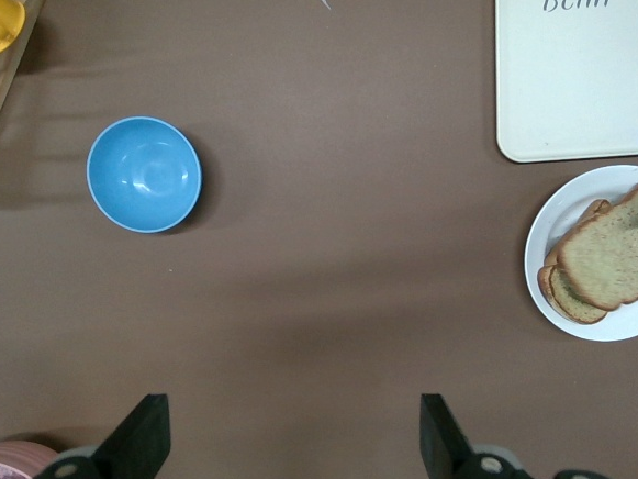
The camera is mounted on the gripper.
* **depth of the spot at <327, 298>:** 0.566 metres
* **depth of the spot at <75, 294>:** 0.573 metres
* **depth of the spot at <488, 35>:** 0.518 metres
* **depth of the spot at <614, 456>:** 0.587 metres
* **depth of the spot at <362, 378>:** 0.579 metres
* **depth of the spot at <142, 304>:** 0.573 metres
